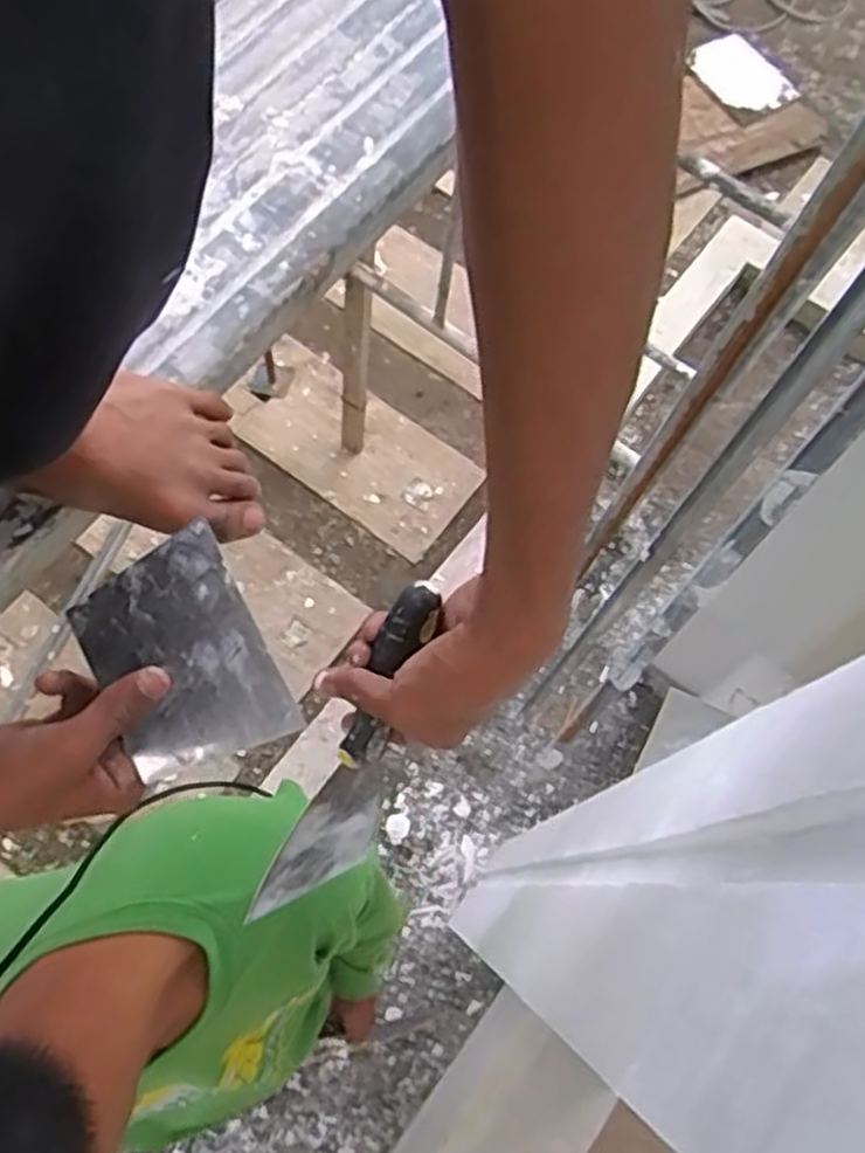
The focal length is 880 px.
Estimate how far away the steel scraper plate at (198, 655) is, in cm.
46.7
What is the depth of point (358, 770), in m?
0.483
